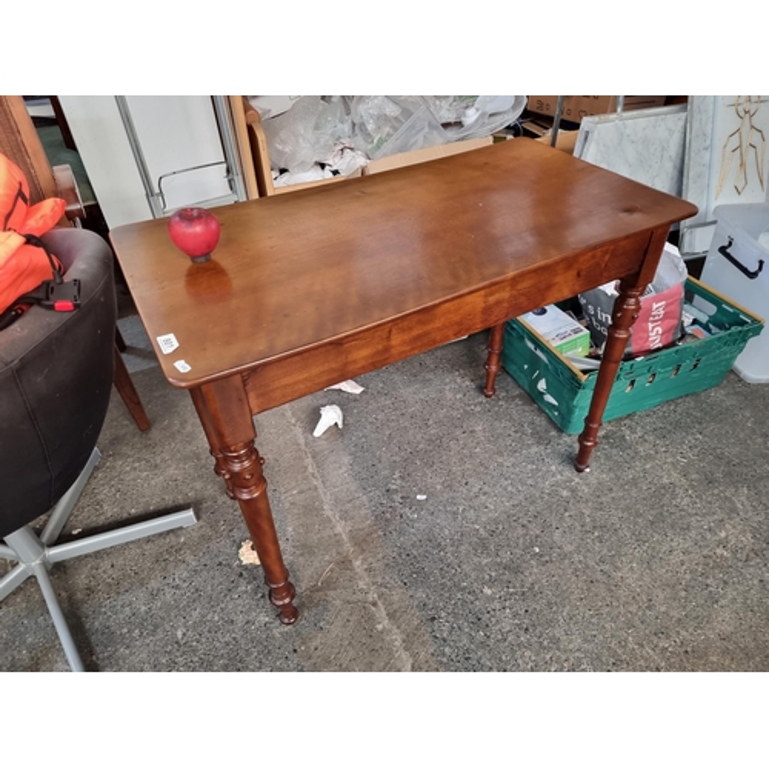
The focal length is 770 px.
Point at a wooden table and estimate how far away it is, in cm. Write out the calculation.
Pixel: (383, 286)
Endpoints: (162, 360), (688, 203)
Size in pixels = √((688 − 162)² + (360 − 203)²) = 549 px
Real size ≈ 89.2 cm
Distance = focal length × real size ÷ size in pixels = 770 × 89.2 ÷ 549 = 125.1 cm
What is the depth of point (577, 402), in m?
1.690
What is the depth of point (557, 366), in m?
1.707
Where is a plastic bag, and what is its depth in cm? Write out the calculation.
Pixel: (651, 312)
Endpoints: (591, 337), (685, 282)
Size in pixels = √((685 − 591)² + (337 − 282)²) = 109 px
Real size ≈ 24.9 cm
Distance = focal length × real size ÷ size in pixels = 770 × 24.9 ÷ 109 = 175.9 cm
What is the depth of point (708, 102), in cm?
220.4
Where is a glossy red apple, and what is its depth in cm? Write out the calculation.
Pixel: (194, 233)
Endpoints: (179, 209), (209, 257)
Size in pixels = √((209 − 179)² + (257 − 209)²) = 57 px
Real size ≈ 8.9 cm
Distance = focal length × real size ÷ size in pixels = 770 × 8.9 ÷ 57 = 120.2 cm
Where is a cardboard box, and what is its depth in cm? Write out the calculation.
Pixel: (589, 105)
Endpoints: (526, 108), (663, 102)
Size in pixels = √((663 − 526)² + (108 − 102)²) = 137 px
Real size ≈ 44.1 cm
Distance = focal length × real size ÷ size in pixels = 770 × 44.1 ÷ 137 = 247.9 cm
